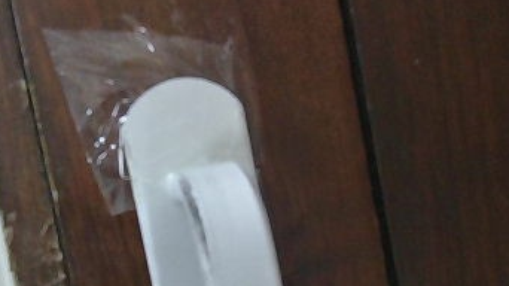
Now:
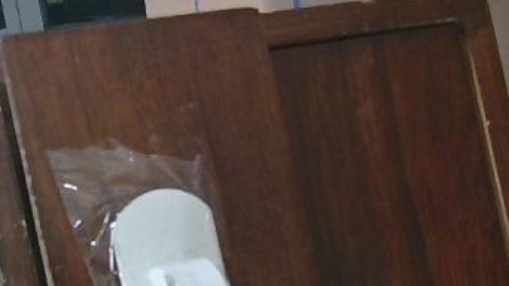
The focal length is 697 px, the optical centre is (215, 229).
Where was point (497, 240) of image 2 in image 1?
out of view
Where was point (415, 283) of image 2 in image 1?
out of view
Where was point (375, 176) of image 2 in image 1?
out of view
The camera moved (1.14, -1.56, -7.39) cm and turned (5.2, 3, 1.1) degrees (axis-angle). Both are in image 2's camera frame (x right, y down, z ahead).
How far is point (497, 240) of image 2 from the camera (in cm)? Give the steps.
Match in image 1: out of view, so can't triangulate
Depth by eye ≈ 27.6 cm
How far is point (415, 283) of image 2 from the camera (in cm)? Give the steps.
Match in image 1: out of view, so can't triangulate
Depth by eye ≈ 26.8 cm
